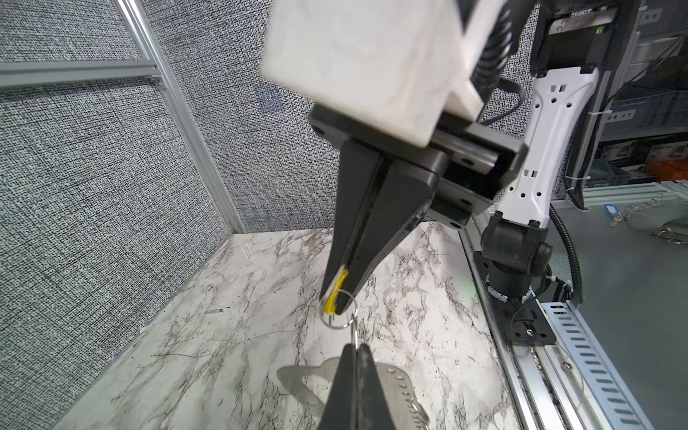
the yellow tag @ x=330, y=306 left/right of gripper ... Left
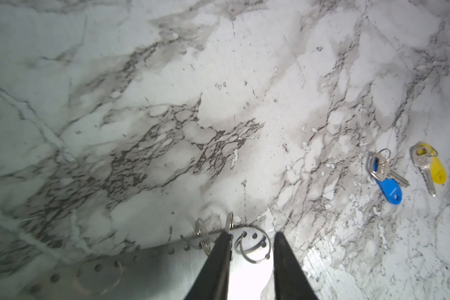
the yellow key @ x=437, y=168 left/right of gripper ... Right
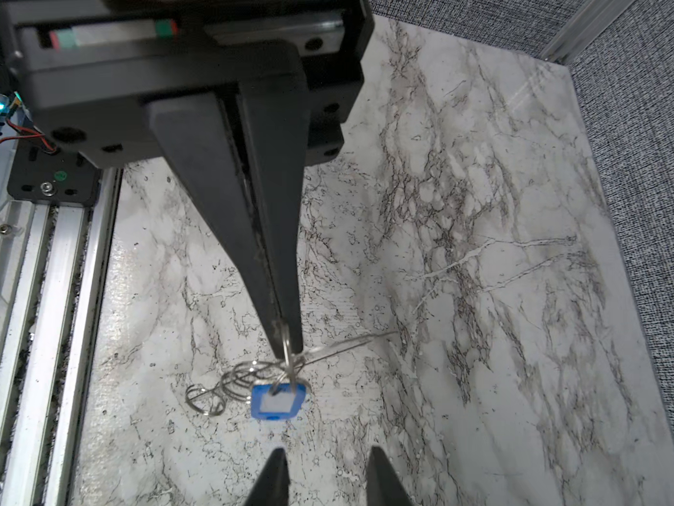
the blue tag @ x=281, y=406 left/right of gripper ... Left
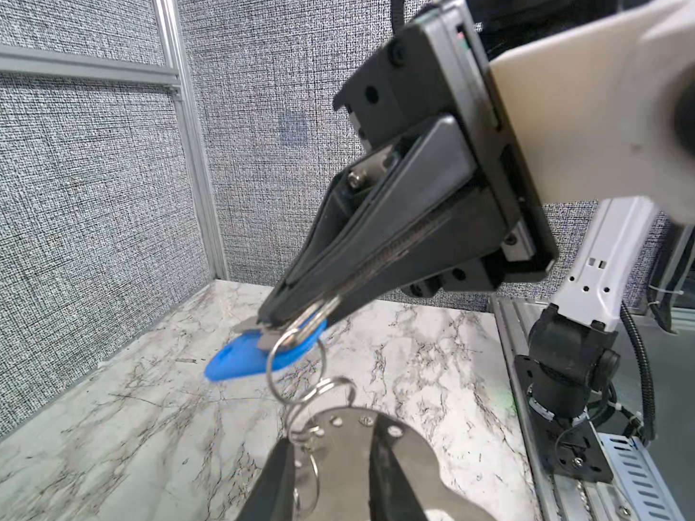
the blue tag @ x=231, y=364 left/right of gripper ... Left
